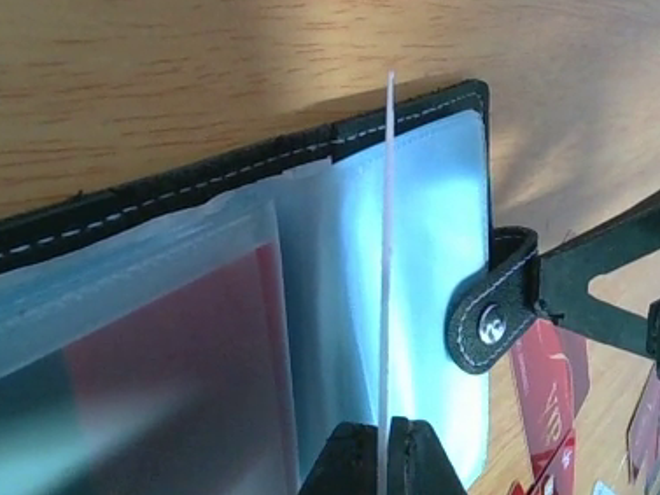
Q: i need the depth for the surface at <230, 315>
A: 0.105 m
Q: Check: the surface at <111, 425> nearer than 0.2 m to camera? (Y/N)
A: Y
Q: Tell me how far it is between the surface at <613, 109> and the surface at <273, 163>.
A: 0.174 m
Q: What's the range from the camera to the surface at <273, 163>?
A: 0.110 m
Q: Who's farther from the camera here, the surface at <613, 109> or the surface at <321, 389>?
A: the surface at <613, 109>
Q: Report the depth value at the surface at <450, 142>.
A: 0.144 m
